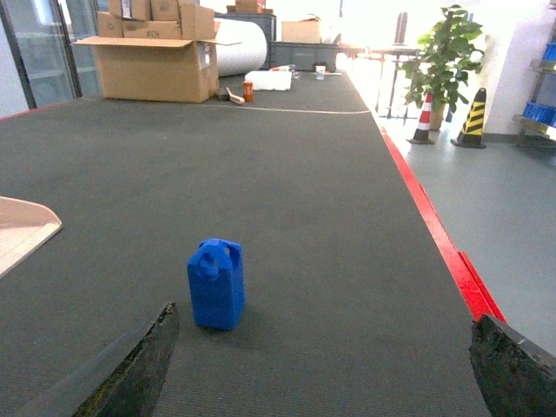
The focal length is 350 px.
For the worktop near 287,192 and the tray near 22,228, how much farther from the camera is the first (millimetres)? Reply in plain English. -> My estimate is 168 millimeters.
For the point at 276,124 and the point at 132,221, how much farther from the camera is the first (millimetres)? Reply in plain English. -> My estimate is 617 millimeters.
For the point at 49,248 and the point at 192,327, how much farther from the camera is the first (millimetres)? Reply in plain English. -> My estimate is 128 millimeters.
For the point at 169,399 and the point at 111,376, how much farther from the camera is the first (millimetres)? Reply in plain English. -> My estimate is 229 millimeters.
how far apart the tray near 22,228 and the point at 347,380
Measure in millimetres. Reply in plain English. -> Close to 531 millimeters.
